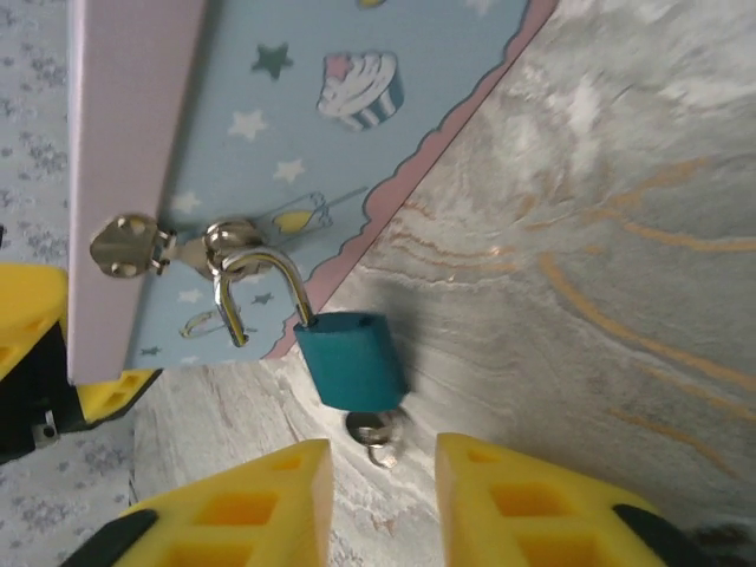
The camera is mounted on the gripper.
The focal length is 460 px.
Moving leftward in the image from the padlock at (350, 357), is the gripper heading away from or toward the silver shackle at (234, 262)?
toward
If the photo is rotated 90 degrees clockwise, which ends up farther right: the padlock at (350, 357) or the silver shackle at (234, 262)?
the silver shackle
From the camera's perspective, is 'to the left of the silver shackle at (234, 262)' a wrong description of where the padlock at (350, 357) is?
yes
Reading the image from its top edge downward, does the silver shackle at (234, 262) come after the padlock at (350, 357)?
no
